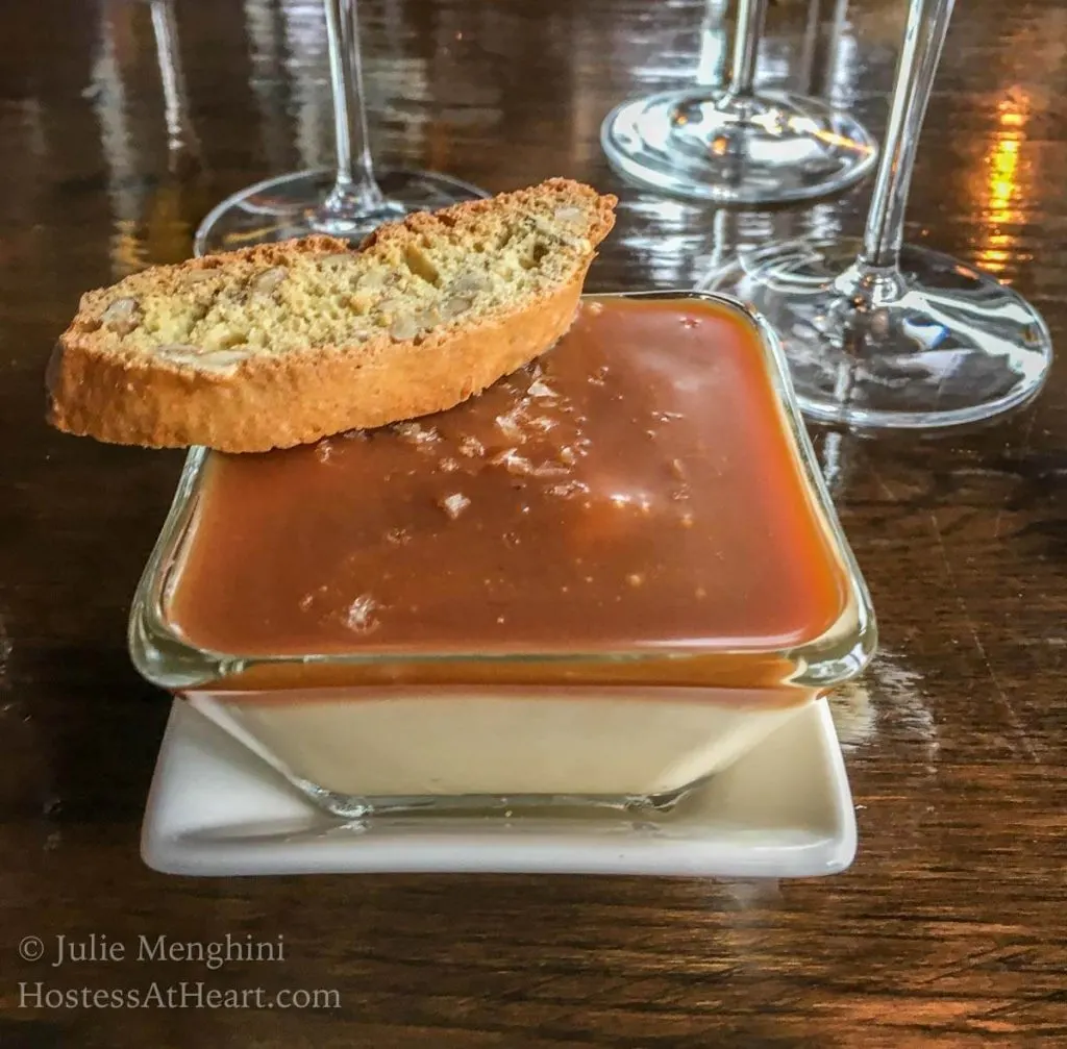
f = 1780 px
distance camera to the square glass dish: 0.209 meters
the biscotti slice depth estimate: 0.243 meters
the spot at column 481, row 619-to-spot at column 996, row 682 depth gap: 0.043 meters
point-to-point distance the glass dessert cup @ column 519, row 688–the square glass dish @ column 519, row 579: 0.014 meters
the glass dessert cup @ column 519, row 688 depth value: 0.202 meters
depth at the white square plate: 0.212 meters
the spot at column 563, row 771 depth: 0.218 meters
